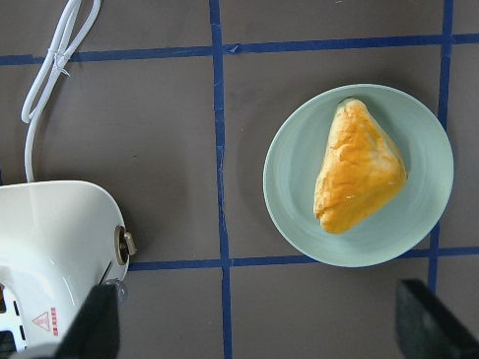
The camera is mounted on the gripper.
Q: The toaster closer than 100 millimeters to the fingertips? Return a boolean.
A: False
